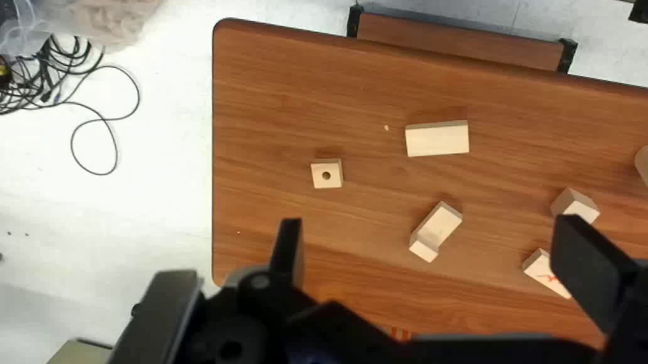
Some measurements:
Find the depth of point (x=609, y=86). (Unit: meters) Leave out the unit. 0.41
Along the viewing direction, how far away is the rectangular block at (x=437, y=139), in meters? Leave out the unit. 0.44
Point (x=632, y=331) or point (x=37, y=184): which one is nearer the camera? point (x=632, y=331)
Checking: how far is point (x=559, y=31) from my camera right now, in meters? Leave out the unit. 1.07
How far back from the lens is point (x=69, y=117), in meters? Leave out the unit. 1.49
